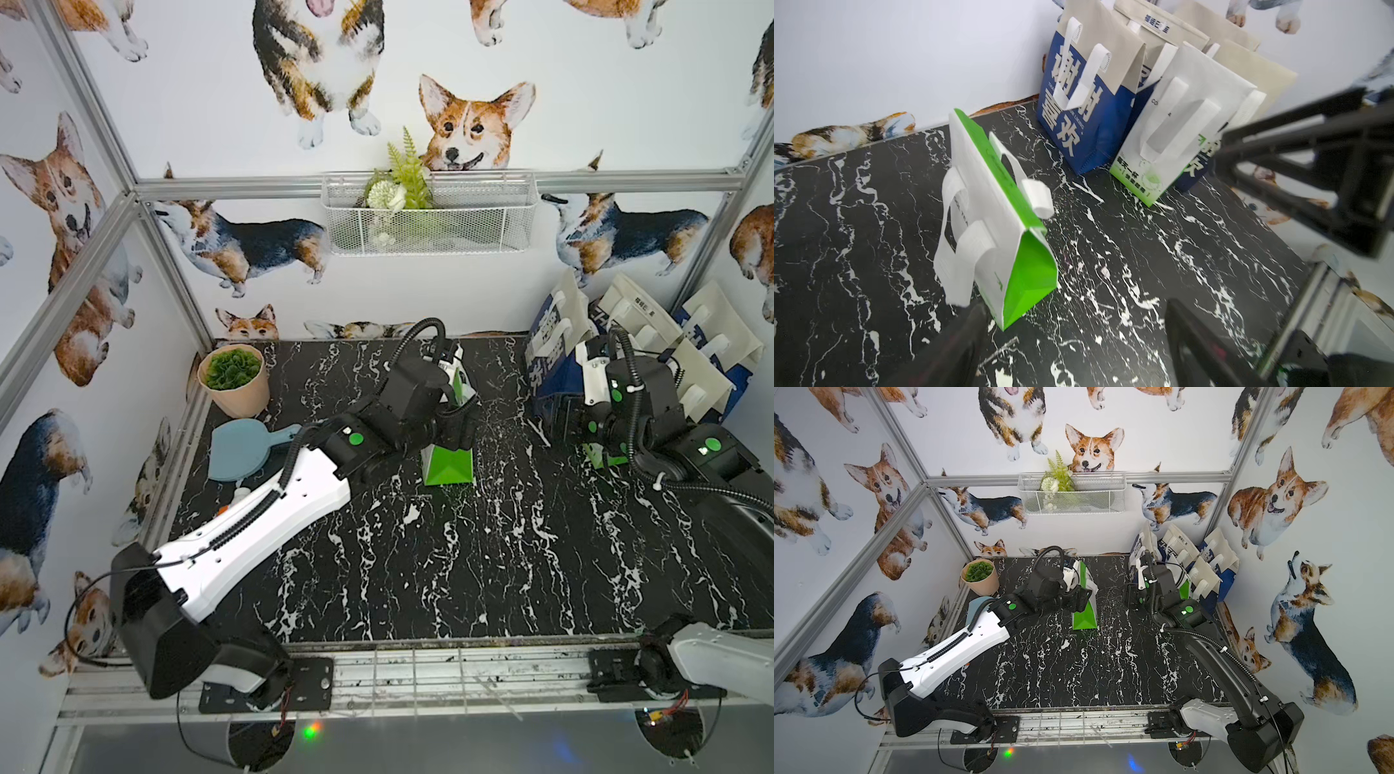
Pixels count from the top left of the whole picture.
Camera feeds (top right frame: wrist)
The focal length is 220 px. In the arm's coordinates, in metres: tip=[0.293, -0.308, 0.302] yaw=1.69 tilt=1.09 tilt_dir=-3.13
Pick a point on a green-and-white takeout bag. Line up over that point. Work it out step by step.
Green-and-white takeout bag: pixel (992, 208)
Spot straight below the gripper: (1036, 339)
Gap right in the picture ≈ -0.054 m
Gap up in the picture ≈ 0.065 m
Picture right, in the arm's axes = (cos(yaw), sin(yaw)) = (cos(1.69), sin(1.69)) = (-0.119, 0.993)
Picture up, in the arm's axes = (-sin(yaw), cos(yaw)) = (-0.993, -0.119)
Move = gap right × picture right + gap up × picture up = -0.054 × (-0.119, 0.993) + 0.065 × (-0.993, -0.119) = (-0.058, -0.061) m
Goal = tip + move = (0.293, -0.308) + (-0.058, -0.061) = (0.235, -0.369) m
Length of the move = √((-0.058)² + (-0.061)²) = 0.084 m
Lined up before the move (within 0.02 m)? 0.084 ≥ 0.02, so no
